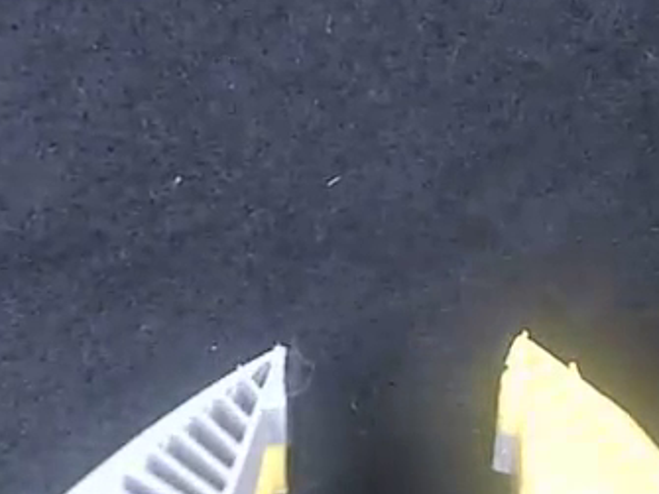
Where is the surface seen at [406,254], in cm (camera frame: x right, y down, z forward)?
(1.4, 0.1, 16.0)

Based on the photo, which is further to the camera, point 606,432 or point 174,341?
point 174,341

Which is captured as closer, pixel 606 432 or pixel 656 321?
pixel 606 432

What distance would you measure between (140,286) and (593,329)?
8.2cm

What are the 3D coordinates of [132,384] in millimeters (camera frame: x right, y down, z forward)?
(-34, 24, 156)

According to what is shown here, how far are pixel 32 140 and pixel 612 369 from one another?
0.363ft

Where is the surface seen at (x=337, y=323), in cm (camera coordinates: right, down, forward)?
(0.1, 1.4, 15.9)

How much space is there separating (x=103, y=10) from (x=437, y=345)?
3.21 inches

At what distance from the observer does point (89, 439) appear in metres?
0.16

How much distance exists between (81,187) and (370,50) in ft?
0.18

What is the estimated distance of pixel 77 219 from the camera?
15.4 cm

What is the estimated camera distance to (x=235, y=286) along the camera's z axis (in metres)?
0.16

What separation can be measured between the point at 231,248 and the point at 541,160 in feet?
0.19

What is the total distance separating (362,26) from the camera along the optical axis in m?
0.16

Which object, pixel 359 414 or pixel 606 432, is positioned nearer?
pixel 606 432

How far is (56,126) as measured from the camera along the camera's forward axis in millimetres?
153

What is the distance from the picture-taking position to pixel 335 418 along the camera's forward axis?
16.0cm

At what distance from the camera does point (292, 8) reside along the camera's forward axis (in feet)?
0.51

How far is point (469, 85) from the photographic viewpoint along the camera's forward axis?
6.26 inches

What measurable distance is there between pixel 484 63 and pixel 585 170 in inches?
1.06

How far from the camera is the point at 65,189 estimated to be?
0.15 meters
